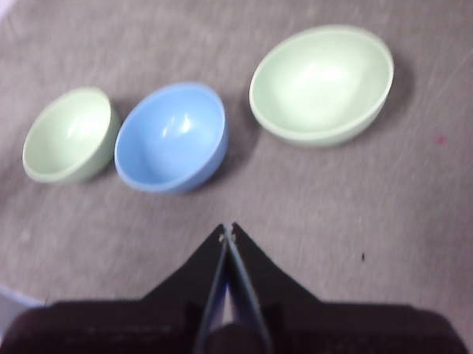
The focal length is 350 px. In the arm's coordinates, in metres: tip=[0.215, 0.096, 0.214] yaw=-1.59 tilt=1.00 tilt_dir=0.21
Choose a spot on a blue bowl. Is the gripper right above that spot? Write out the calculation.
Blue bowl: at (172, 140)
Going straight down, the gripper lands at: (310, 326)
Offset right in the picture: about -0.143 m
Offset up in the picture: about 0.221 m
Picture right, in the arm's axes = (cos(yaw), sin(yaw)) = (cos(-1.59), sin(-1.59)) = (-0.019, -1.000)
Picture up, in the arm's axes = (-sin(yaw), cos(yaw)) = (1.000, -0.019)
Move = offset right * picture right + offset up * picture up = -0.143 * (-0.019, -1.000) + 0.221 * (1.000, -0.019) = (0.224, 0.139) m
New position = tip + move = (0.215, 0.096) + (0.224, 0.139) = (0.439, 0.235) m
Distance to move = sqrt(0.224^2 + 0.139^2) = 0.264 m
Lined up (within 0.02 m)? 0.264 >= 0.02, so no
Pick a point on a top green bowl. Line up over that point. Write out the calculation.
Top green bowl: at (320, 87)
Going straight down, the gripper lands at: (310, 326)
Offset right in the picture: about 0.046 m
Offset up in the picture: about 0.244 m
Picture right, in the arm's axes = (cos(yaw), sin(yaw)) = (cos(-1.59), sin(-1.59)) = (-0.019, -1.000)
Picture up, in the arm's axes = (-sin(yaw), cos(yaw)) = (1.000, -0.019)
Move = offset right * picture right + offset up * picture up = 0.046 * (-0.019, -1.000) + 0.244 * (1.000, -0.019) = (0.243, -0.051) m
New position = tip + move = (0.215, 0.096) + (0.243, -0.051) = (0.458, 0.045) m
Distance to move = sqrt(0.243^2 + (-0.051)^2) = 0.248 m
Lined up before moving (within 0.02 m)? 0.248 >= 0.02, so no
